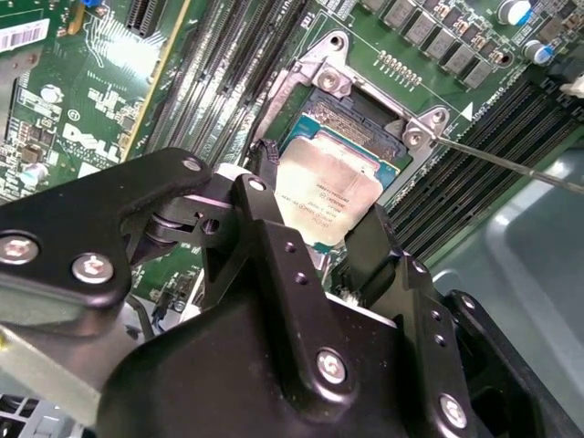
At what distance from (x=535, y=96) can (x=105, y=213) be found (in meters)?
0.169

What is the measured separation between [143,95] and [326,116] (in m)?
0.081

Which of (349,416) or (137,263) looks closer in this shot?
(349,416)

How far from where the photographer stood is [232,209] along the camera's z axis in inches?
4.28

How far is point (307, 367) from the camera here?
0.200 ft

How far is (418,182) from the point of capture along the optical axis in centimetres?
18.0

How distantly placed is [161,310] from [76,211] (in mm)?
169

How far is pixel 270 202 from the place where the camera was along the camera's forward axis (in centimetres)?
11.0

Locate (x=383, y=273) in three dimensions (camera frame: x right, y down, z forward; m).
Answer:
(0.033, 0.021, 0.130)

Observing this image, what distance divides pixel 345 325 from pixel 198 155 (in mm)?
116

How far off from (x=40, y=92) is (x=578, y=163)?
246 millimetres

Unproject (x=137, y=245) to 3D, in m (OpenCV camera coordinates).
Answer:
(-0.042, 0.008, 0.099)

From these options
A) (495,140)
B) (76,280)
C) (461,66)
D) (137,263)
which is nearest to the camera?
(76,280)

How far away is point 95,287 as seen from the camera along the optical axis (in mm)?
61

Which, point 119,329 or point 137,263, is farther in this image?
point 137,263

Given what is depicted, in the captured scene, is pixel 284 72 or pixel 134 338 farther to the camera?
pixel 284 72

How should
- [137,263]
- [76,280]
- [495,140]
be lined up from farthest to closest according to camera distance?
[495,140] > [137,263] > [76,280]

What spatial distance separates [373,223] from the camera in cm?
15.0

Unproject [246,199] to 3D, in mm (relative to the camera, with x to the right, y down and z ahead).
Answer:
(-13, -5, 105)

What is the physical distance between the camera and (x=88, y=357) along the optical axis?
6.0 cm

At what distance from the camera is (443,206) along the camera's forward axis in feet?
0.613

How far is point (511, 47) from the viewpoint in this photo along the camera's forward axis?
144 millimetres

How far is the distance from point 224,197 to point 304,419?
0.069 m
